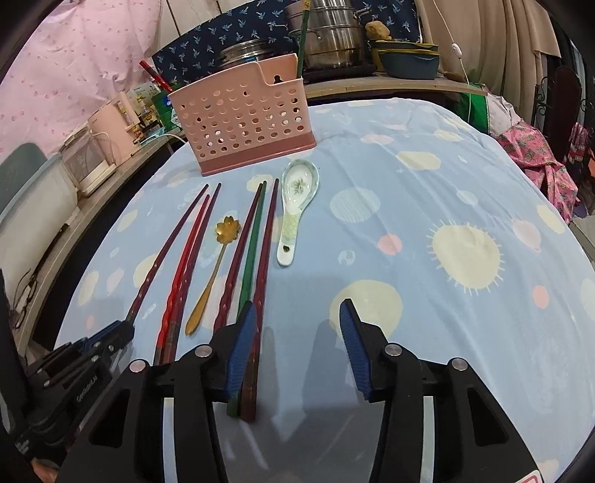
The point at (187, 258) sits 20.9 centimetres from the camera.
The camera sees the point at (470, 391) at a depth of 4.9 centimetres.
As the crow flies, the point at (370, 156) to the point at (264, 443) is 29.1 centimetres.
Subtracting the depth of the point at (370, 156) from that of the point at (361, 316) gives -11.8 centimetres.
